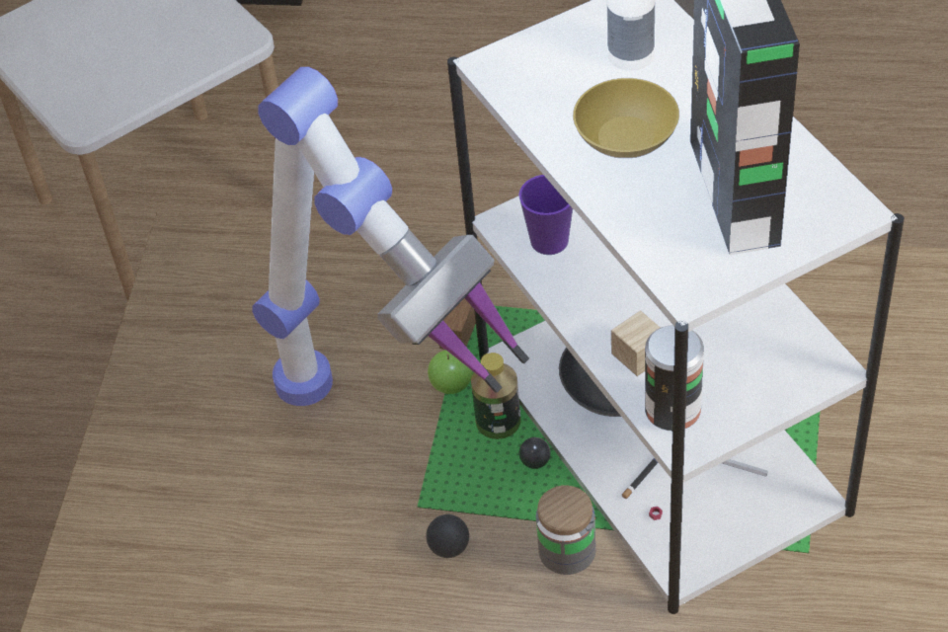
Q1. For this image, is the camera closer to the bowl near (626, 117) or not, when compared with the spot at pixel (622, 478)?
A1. Yes

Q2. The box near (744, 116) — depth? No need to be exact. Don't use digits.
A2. One hundred seventy-two centimetres

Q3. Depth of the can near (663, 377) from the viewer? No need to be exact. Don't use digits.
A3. One hundred ninety-nine centimetres

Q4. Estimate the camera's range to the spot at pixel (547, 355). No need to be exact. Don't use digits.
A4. Two hundred fifty-one centimetres

